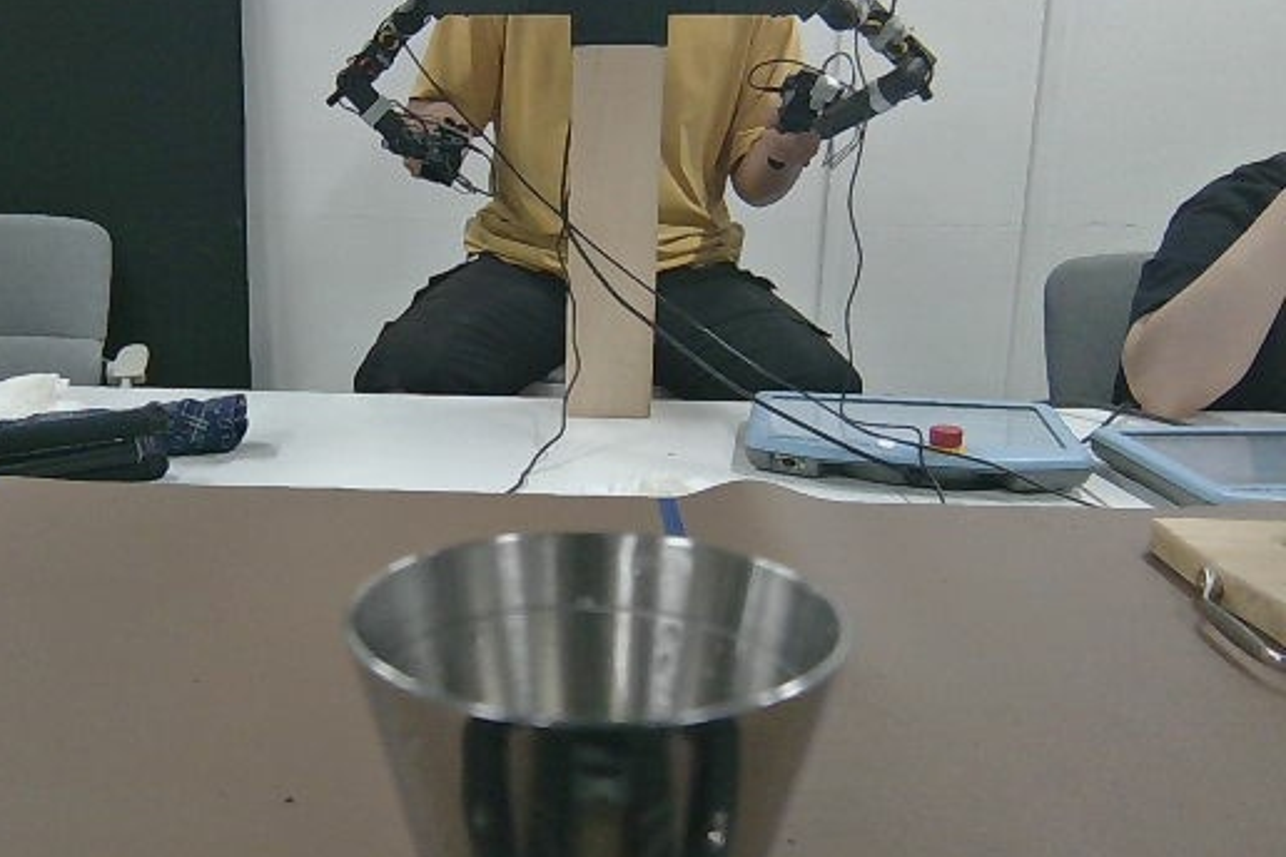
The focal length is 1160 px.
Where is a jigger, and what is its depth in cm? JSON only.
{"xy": [596, 701], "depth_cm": 12.3}
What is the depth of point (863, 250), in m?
2.492
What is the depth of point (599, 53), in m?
1.190
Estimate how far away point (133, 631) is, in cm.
48.6
